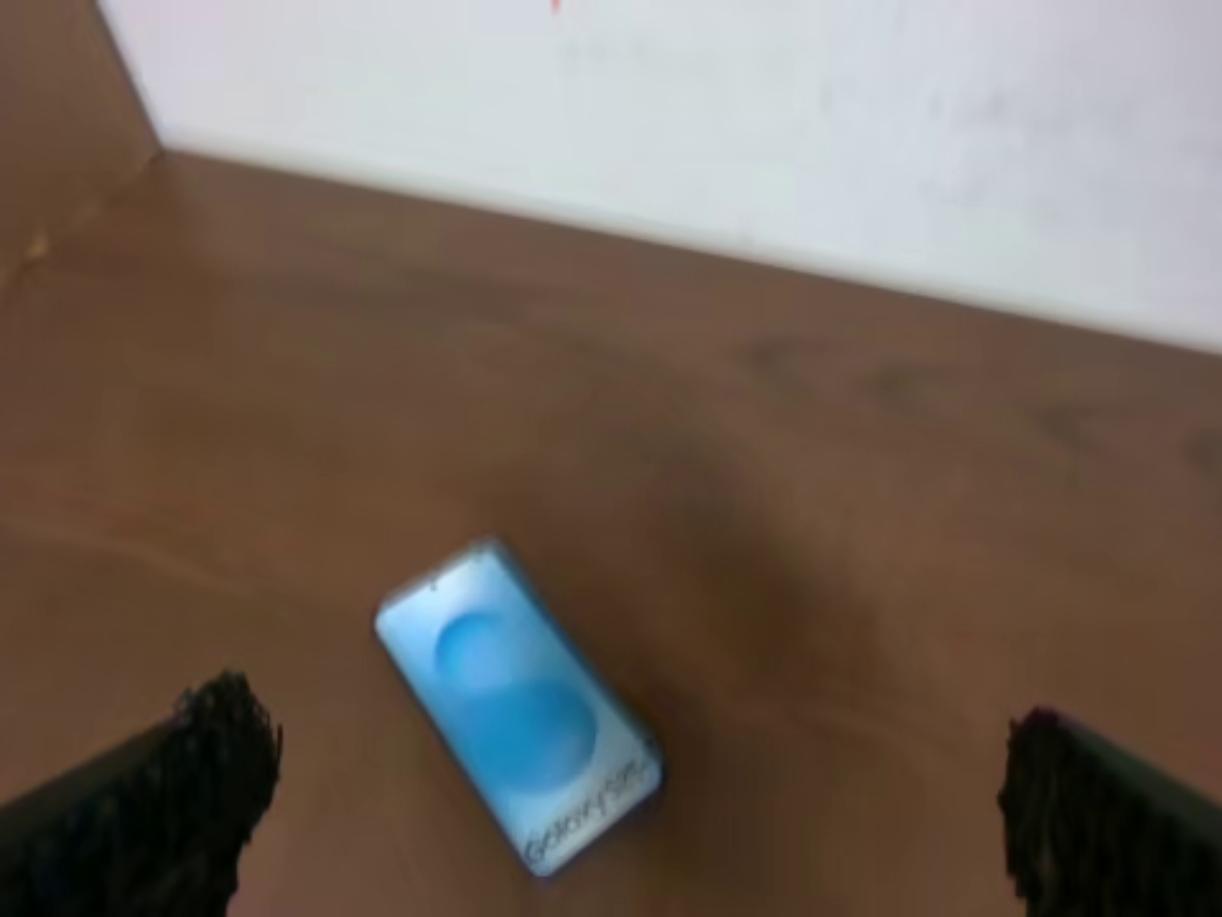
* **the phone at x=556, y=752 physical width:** 7.2 centimeters
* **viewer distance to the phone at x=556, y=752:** 37.9 centimeters
